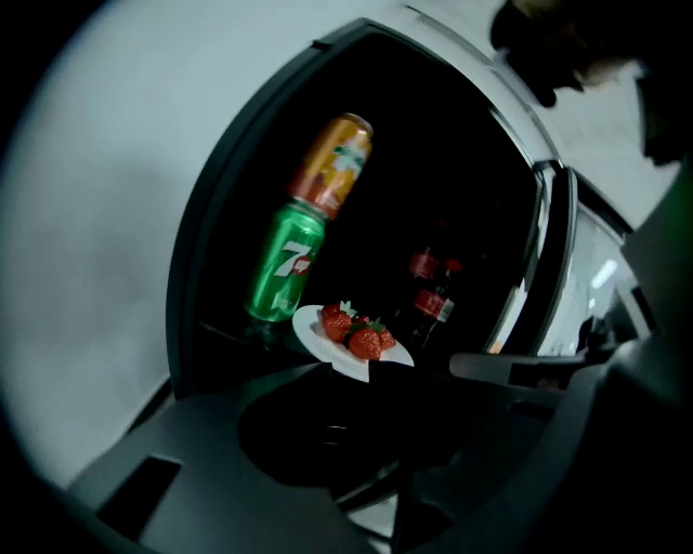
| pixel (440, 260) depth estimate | 0.27 m |
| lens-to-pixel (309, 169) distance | 0.12 m |
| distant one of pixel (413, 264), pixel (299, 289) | pixel (413, 264) |
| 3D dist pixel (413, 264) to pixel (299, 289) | 0.21 m |
